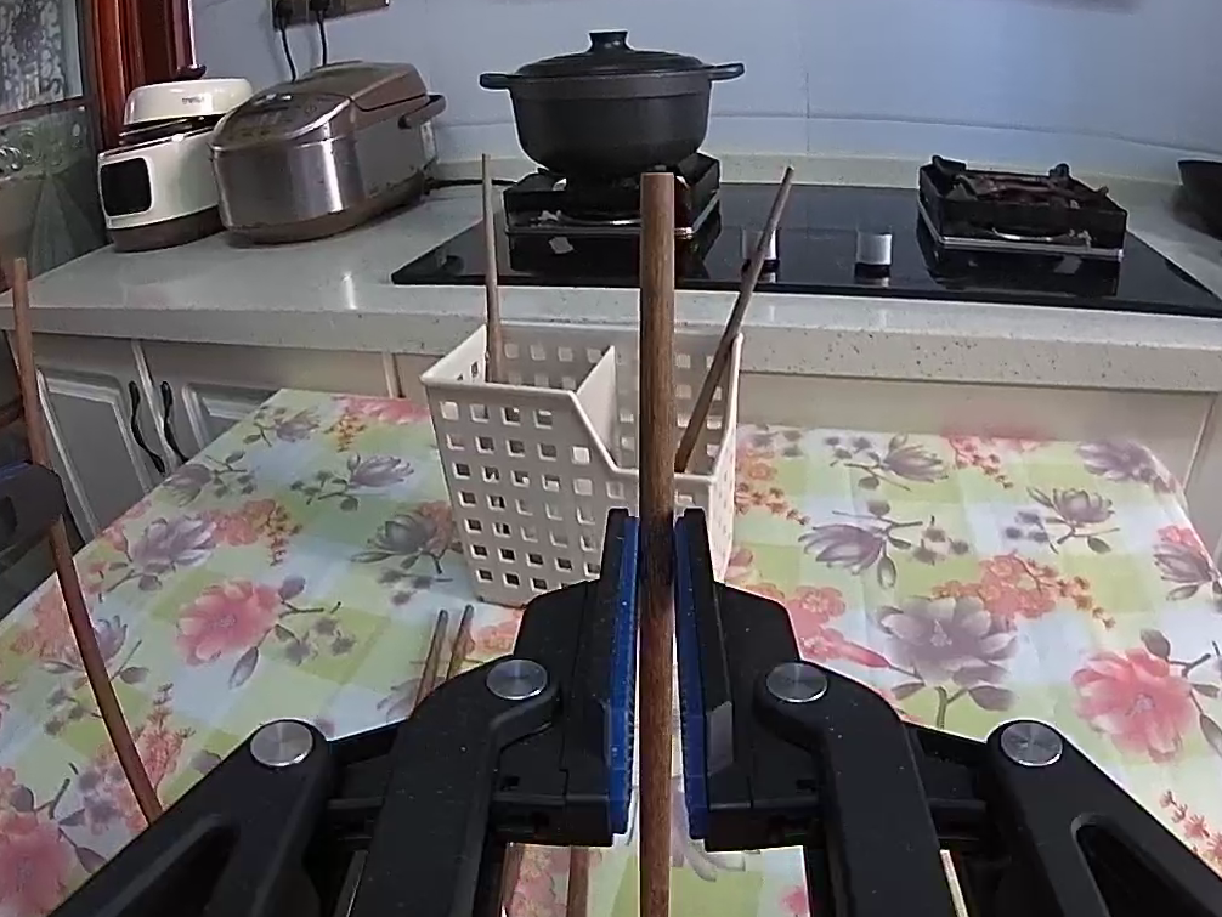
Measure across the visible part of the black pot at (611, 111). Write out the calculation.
True size ≈ 24.0 cm
Edges: (520, 142), (724, 64)
Size in pixels = √((724 − 520)² + (142 − 64)²) = 218 px
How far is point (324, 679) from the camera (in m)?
0.35
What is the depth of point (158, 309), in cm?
69.0
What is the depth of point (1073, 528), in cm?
44.1
